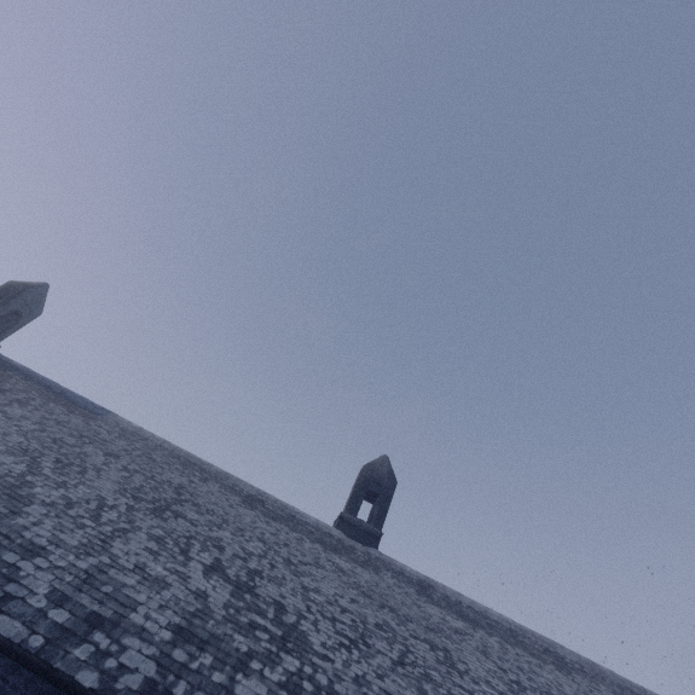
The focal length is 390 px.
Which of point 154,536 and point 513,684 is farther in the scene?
point 513,684

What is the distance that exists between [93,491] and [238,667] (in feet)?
21.1

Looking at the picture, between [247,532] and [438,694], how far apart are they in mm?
6837

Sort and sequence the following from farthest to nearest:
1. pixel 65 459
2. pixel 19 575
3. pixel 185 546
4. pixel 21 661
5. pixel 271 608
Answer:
pixel 65 459 → pixel 185 546 → pixel 271 608 → pixel 19 575 → pixel 21 661

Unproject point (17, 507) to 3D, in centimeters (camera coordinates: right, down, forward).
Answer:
(-799, 388, 948)

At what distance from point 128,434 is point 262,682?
1076cm

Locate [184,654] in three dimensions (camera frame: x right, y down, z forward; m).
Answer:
(-3.25, 6.12, 7.78)

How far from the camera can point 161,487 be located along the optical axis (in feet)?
42.5

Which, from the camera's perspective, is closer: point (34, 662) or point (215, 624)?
point (34, 662)

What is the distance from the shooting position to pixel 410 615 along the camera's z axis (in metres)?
12.5

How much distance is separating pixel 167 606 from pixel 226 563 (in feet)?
7.52

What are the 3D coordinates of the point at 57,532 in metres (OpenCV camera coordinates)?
(-6.88, 4.40, 9.27)

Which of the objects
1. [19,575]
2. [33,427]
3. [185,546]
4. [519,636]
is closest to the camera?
[19,575]

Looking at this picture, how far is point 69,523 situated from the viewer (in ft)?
31.7

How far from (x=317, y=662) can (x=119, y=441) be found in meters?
10.3

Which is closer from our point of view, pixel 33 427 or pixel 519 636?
pixel 33 427

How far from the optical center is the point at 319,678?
340 inches

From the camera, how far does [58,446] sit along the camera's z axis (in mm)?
12489

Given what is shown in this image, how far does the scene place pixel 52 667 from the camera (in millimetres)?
6572

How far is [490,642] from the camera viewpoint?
12899mm

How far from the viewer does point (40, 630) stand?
7.07 metres

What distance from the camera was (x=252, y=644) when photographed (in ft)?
28.4

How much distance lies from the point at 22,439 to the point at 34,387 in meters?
4.54
